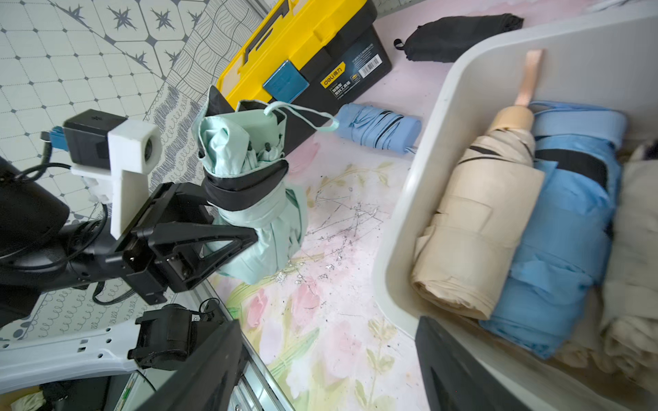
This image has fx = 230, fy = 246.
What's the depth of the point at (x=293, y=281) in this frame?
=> 42 centimeters
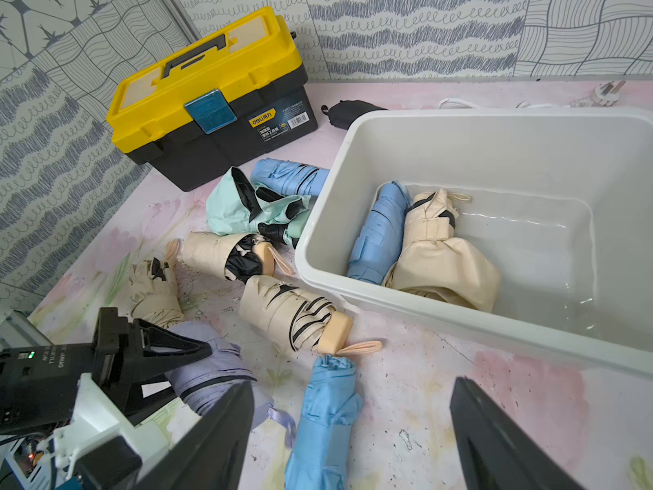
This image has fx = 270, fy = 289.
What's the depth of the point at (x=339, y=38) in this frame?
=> 60 centimeters
